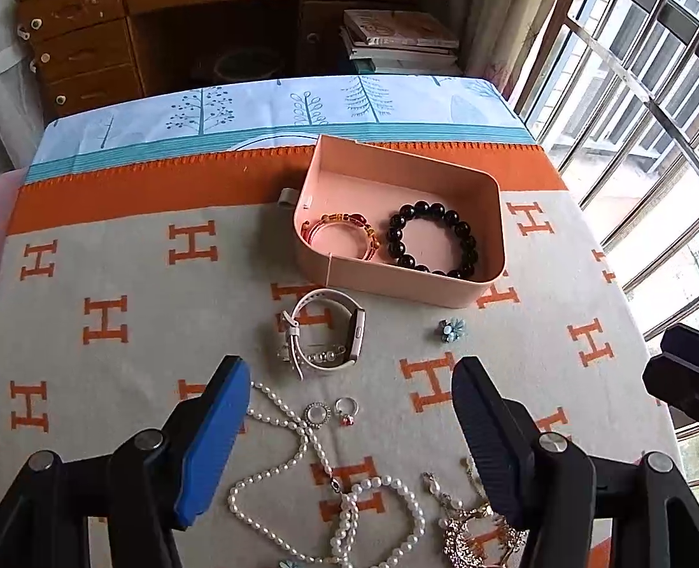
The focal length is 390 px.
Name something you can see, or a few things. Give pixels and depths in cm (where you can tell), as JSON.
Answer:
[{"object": "black bead bracelet", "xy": [434, 241]}, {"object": "small grey clip", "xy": [287, 197], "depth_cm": 33.2}, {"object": "gold brooch", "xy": [475, 540], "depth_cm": 24.1}, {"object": "red bracelet", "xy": [342, 234]}, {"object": "pink tray", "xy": [412, 288], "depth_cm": 31.3}, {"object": "white watch", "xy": [326, 333], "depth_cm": 30.9}]

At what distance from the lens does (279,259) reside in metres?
0.34

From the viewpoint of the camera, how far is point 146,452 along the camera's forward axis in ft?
0.23

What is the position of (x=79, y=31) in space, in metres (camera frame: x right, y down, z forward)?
(-0.763, -0.700, 0.731)

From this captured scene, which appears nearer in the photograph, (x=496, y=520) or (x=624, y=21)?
(x=496, y=520)

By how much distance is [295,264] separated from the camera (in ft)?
1.10

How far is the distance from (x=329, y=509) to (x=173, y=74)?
1.40m

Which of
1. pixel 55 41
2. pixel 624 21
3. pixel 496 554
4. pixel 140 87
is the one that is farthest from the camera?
pixel 140 87

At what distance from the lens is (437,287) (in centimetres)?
30.5

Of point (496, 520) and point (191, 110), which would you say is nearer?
point (496, 520)

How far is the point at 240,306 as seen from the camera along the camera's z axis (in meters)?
0.31

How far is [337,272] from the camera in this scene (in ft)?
1.01

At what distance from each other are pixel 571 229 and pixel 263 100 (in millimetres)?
403

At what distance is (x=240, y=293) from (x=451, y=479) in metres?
0.23

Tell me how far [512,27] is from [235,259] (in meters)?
0.68

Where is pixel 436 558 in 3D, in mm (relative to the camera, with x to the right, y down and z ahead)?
(64, 204, 233)

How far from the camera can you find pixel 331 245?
342 millimetres

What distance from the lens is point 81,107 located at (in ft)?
3.13
